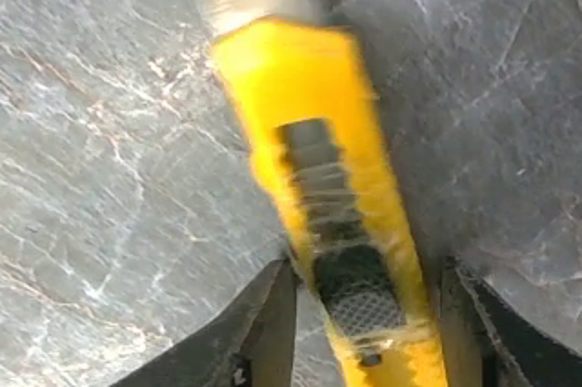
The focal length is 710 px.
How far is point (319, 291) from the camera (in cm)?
14.4
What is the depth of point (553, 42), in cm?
12.4
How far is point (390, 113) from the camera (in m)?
0.132
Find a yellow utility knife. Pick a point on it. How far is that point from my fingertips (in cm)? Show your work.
Where the fingertips would meet: at (366, 275), depth ≈ 14.9 cm
Yellow utility knife: at (301, 91), depth ≈ 11.8 cm
Ahead = object depth − fingertip depth = 11.8 − 14.9 = -3.1 cm
Right of the fingertips ≈ -1.0 cm
Down from the fingertips ≈ -3.4 cm
Total distance = √(ahead² + right² + down²) = √((-3.1)² + (-1.0)² + (-3.4)²) = 4.7 cm
